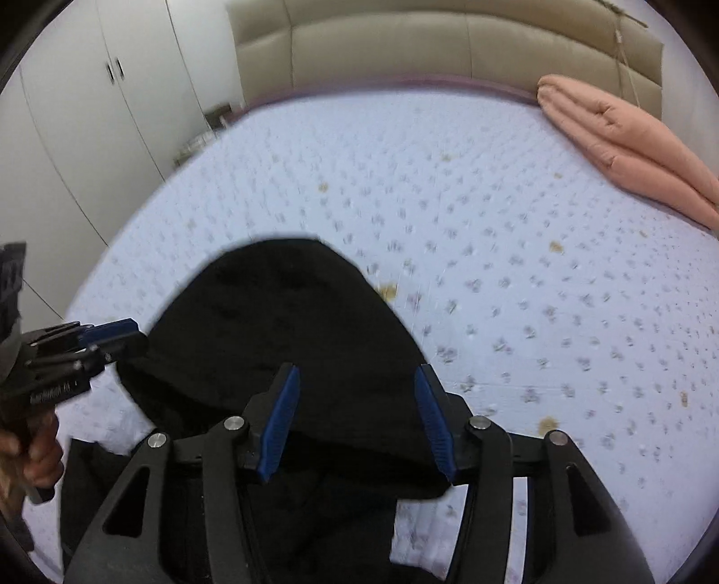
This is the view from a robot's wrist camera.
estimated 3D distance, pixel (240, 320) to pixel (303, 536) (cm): 18.0
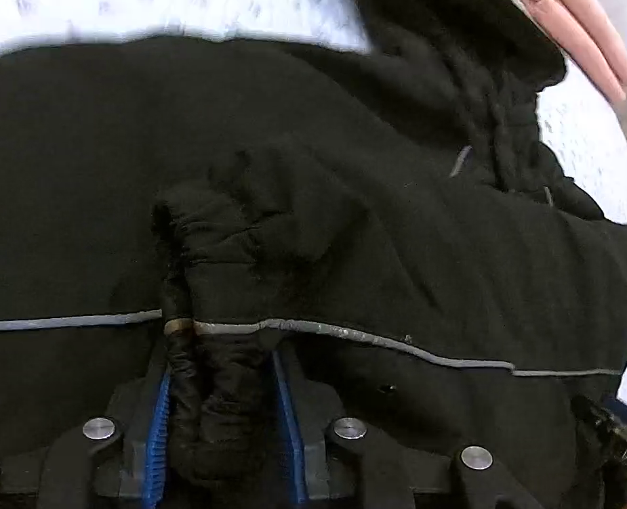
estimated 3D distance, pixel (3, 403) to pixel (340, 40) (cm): 26.3
